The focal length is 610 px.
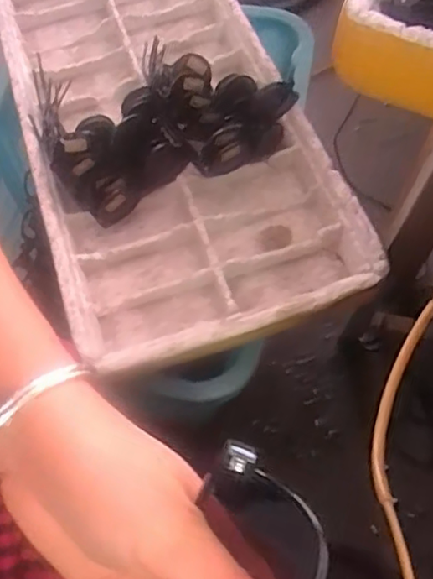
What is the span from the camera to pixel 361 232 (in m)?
0.74

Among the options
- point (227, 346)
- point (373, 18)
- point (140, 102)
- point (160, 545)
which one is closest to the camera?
point (160, 545)

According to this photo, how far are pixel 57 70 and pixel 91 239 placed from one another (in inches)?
12.32

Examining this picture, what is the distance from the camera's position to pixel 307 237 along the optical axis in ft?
2.45

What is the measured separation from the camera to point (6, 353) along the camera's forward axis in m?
0.25

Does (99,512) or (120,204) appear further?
(120,204)

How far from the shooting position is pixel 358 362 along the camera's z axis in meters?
1.13

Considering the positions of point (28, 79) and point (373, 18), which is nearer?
point (373, 18)

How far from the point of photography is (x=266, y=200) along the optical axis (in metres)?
0.80

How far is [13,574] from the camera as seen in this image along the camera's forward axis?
37.9 centimetres

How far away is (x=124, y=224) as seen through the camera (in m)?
0.79

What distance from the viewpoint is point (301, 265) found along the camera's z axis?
746 millimetres

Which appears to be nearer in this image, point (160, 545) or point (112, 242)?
point (160, 545)

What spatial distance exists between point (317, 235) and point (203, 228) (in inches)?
5.45

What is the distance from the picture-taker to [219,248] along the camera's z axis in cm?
76.6

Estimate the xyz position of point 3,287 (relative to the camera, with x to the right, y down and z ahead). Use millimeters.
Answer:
(-98, -1, 274)

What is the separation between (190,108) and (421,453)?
2.209 feet

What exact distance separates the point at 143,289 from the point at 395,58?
475 mm

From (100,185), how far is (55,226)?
79 mm

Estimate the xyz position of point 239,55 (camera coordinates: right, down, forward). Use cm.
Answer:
(3.5, -34.7, 87.8)

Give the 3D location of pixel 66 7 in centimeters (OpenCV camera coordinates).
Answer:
(-24.5, -46.2, 93.4)

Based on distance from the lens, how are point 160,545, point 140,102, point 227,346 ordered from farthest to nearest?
point 140,102
point 227,346
point 160,545

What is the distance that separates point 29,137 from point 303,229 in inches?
15.27
